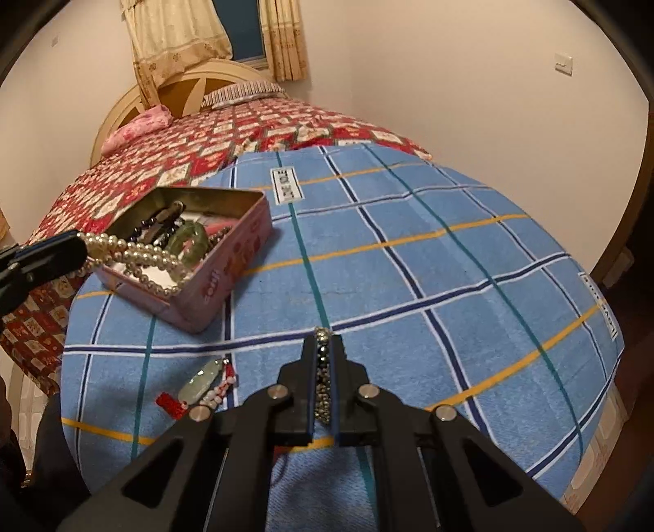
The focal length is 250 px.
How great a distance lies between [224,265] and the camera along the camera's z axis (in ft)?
0.645

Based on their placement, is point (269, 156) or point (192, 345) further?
point (269, 156)

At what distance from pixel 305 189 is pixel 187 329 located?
0.756ft

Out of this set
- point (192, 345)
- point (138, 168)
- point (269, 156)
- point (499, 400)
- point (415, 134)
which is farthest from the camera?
point (415, 134)

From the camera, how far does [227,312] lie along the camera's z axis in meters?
0.199

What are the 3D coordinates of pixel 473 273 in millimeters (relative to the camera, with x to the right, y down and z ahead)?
(141, -5, 198)

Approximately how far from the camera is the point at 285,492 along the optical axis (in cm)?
10.3

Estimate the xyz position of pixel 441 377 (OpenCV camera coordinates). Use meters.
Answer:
(0.082, 0.065, 0.144)

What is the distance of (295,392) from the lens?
0.078 meters

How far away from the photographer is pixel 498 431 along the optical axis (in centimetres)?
10.6

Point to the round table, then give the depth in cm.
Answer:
(450, 266), 20.7 cm

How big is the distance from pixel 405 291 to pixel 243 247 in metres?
0.145

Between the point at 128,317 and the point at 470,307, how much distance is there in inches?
12.28

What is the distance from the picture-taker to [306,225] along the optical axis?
269 millimetres

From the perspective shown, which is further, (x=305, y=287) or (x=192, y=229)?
(x=192, y=229)

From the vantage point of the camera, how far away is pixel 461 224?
242 mm

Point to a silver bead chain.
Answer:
(323, 385)

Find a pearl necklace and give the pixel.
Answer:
[139, 262]

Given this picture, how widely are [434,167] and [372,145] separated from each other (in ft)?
0.404

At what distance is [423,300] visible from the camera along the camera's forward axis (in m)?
0.187

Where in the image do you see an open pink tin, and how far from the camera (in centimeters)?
(229, 262), 20.3 centimeters
